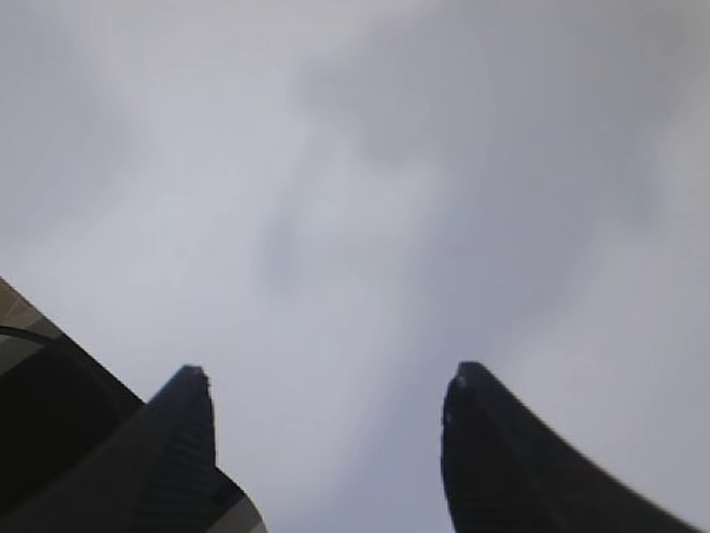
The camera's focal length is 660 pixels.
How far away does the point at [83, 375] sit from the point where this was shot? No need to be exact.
I'd estimate 73 cm.

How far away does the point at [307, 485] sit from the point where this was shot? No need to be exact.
I'd estimate 33 cm.

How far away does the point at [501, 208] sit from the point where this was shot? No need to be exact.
I'd estimate 31 cm.

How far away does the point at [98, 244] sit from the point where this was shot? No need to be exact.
I'd estimate 35 cm.

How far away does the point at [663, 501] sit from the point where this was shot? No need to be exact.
I'd estimate 30 cm.

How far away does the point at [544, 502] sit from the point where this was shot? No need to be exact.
I'd estimate 8 cm.

